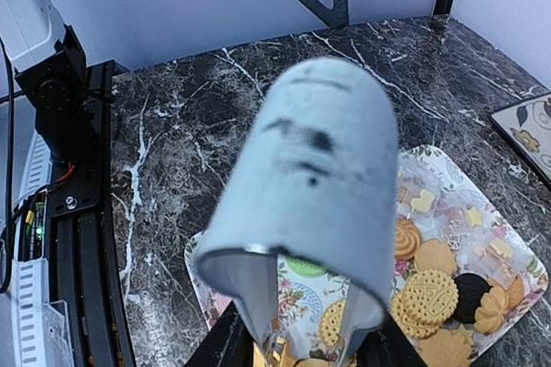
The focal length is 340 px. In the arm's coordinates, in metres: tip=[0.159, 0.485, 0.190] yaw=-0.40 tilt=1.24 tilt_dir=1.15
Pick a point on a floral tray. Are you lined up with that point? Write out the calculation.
Floral tray: pixel (308, 288)
Where the gripper would land if lowered vertically: (305, 313)
Error right in the picture ≈ 0.013 m
Error up in the picture ≈ 0.075 m
Picture right, in the arm's axes = (cos(yaw), sin(yaw)) = (cos(-0.40), sin(-0.40)) = (0.921, -0.389)
Picture up, in the arm's axes = (-sin(yaw), cos(yaw)) = (0.389, 0.921)
Move = error right * picture right + error up * picture up = 0.013 * (0.921, -0.389) + 0.075 * (0.389, 0.921) = (0.041, 0.064) m
Target = tip + move = (0.159, 0.485) + (0.041, 0.064) = (0.200, 0.549) m
Length of the move = sqrt(0.041^2 + 0.064^2) = 0.076 m
Lined up (within 0.02 m)? 0.076 >= 0.02, so no
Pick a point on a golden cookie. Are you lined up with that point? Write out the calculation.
Golden cookie: pixel (430, 293)
Where the gripper would land if lowered vertically: (305, 313)
Error right in the picture ≈ 0.109 m
Error up in the picture ≈ 0.057 m
Picture right, in the arm's axes = (cos(yaw), sin(yaw)) = (cos(-0.40), sin(-0.40)) = (0.921, -0.389)
Picture up, in the arm's axes = (-sin(yaw), cos(yaw)) = (0.389, 0.921)
Move = error right * picture right + error up * picture up = 0.109 * (0.921, -0.389) + 0.057 * (0.389, 0.921) = (0.123, 0.010) m
Target = tip + move = (0.159, 0.485) + (0.123, 0.010) = (0.282, 0.495) m
Length of the move = sqrt(0.123^2 + 0.010^2) = 0.123 m
Lined up (within 0.02 m)? 0.123 >= 0.02, so no
